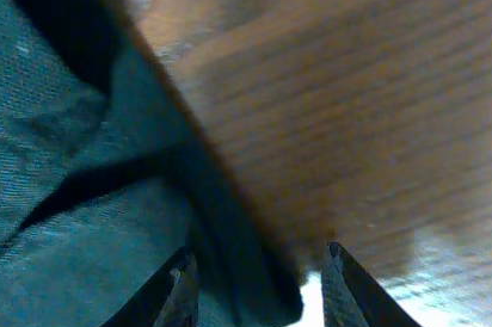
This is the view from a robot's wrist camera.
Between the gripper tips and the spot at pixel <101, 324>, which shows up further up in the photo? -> The gripper tips
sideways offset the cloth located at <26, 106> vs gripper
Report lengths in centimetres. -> 6.0 left
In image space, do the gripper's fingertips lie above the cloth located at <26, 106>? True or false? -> False
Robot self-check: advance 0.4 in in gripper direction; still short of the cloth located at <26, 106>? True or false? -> True
